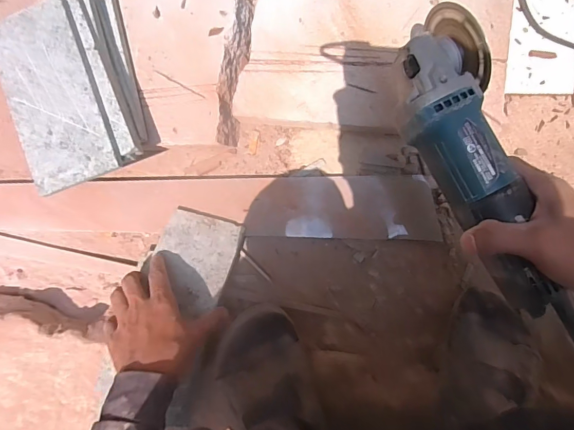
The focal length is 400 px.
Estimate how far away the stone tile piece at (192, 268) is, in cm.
52.0
